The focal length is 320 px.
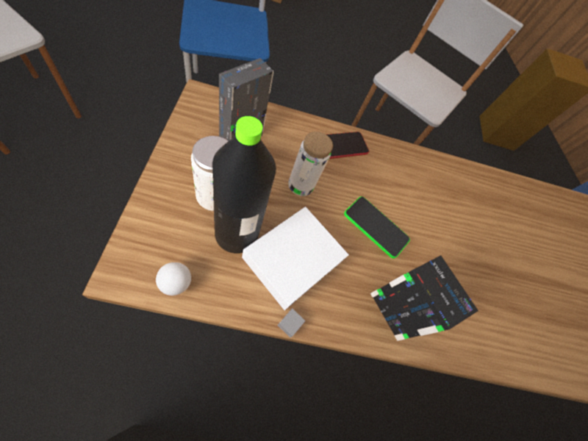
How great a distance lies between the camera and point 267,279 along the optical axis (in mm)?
572

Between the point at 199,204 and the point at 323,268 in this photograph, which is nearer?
the point at 323,268

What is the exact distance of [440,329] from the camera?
19.33 inches

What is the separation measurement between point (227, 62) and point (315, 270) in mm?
2047

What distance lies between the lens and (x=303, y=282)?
57.9cm

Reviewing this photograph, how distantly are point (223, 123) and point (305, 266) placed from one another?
1.133 feet

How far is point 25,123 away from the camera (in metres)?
1.675

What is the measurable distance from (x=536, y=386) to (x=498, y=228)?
35.0cm

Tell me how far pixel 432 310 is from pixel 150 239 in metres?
0.511

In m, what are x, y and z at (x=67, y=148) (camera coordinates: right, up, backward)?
(-1.189, 0.376, -1.661)

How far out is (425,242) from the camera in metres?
0.728

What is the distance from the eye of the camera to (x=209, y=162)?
527 mm

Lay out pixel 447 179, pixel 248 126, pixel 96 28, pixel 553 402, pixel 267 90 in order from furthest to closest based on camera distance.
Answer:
1. pixel 96 28
2. pixel 553 402
3. pixel 447 179
4. pixel 267 90
5. pixel 248 126

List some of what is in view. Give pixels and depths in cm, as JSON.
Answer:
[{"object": "bottle", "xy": [241, 187], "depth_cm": 41.4}, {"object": "box", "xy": [294, 256], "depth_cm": 59.7}, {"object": "block", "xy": [291, 323], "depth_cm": 56.5}, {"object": "phone", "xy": [377, 227], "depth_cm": 70.9}]

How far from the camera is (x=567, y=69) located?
1.920 m

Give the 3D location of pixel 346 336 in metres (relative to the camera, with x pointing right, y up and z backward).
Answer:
(0.099, -0.218, -0.597)

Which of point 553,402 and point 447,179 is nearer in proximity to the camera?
point 447,179

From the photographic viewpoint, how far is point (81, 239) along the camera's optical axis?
1475 mm
